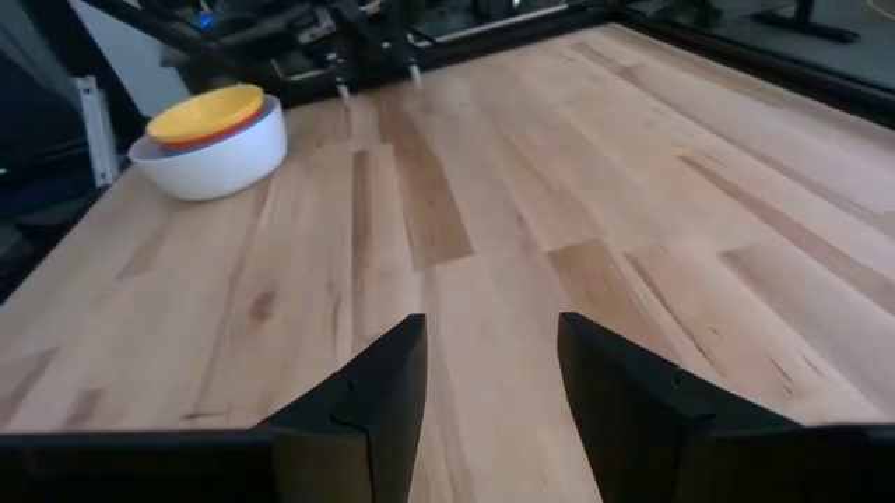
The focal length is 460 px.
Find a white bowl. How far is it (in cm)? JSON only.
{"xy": [210, 165], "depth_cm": 44.0}
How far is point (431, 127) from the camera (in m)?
0.511
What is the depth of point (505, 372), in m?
0.242
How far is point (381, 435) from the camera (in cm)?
6.2
